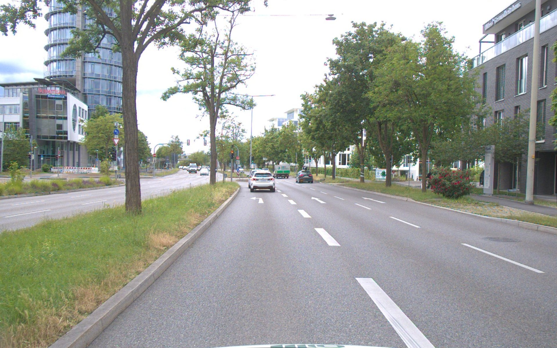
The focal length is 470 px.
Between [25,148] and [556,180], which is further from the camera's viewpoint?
[25,148]

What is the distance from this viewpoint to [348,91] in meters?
32.6

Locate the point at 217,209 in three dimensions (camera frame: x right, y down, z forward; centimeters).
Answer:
(-241, 133, 1724)

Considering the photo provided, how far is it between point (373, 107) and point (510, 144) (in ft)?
29.1

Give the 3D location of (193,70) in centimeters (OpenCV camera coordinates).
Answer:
(-675, -719, 3509)

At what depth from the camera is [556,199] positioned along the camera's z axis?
27.6 metres

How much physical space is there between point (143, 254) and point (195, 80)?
2749cm

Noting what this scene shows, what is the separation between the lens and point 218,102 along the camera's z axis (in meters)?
33.0

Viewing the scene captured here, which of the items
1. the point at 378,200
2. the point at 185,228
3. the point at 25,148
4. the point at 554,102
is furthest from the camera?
the point at 25,148

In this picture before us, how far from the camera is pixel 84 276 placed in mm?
5652

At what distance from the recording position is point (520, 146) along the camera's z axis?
103 feet

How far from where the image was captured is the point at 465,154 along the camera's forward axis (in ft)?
114

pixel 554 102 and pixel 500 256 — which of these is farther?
pixel 554 102

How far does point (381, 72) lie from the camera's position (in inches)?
1082

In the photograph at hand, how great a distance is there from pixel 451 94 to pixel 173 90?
19.3 meters

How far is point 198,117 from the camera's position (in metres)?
33.9

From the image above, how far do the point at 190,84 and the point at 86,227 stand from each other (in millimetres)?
24420

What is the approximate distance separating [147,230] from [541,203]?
21.0m

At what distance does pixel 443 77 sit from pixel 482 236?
1685 cm

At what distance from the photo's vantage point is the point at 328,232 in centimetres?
1196

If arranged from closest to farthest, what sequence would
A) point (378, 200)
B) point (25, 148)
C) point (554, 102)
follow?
point (554, 102) → point (378, 200) → point (25, 148)

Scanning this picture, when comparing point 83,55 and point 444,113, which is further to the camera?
point 444,113

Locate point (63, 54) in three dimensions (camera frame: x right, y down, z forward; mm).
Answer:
(-7193, -3660, 15373)
